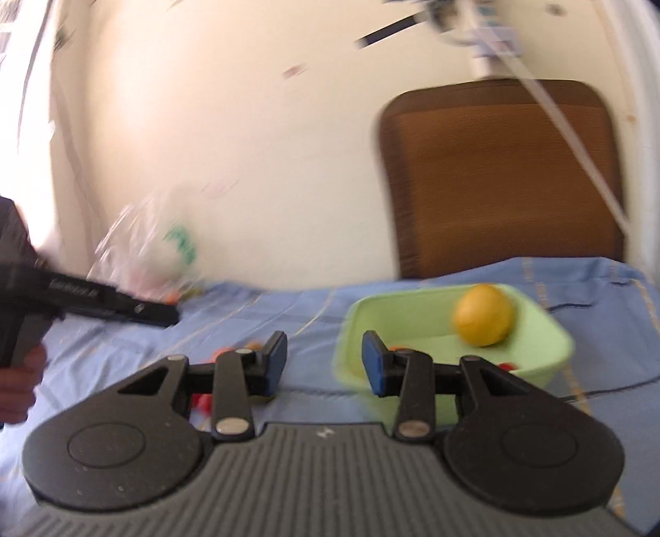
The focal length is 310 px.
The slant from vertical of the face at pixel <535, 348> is 14°.
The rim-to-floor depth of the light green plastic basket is 5 centimetres.
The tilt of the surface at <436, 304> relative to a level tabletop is 70°.
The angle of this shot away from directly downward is 76°.
